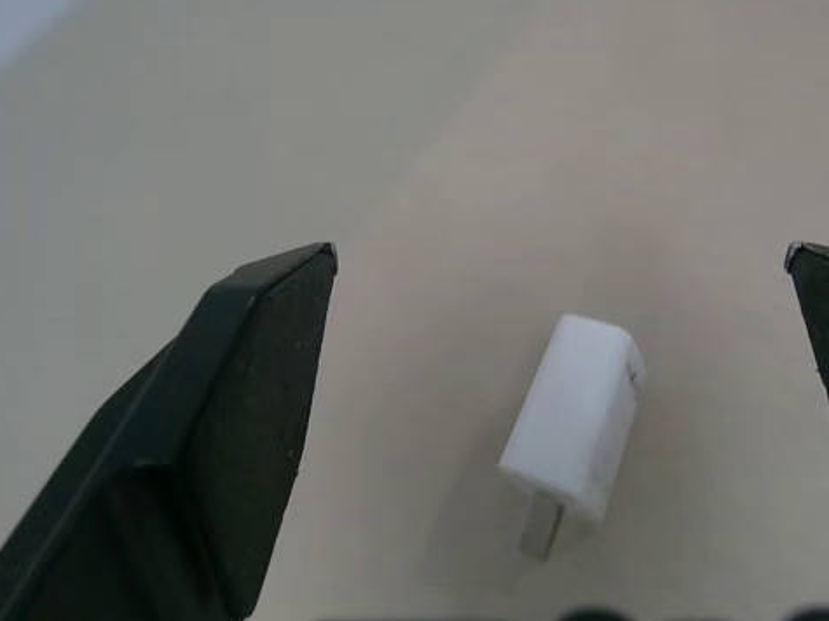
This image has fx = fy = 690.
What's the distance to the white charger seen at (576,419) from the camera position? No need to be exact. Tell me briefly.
The z-distance from the camera to the white charger seen at (576,419) is 17 centimeters.
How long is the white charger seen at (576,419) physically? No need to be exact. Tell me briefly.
Measured end to end, the white charger seen at (576,419) is approximately 7 centimeters.
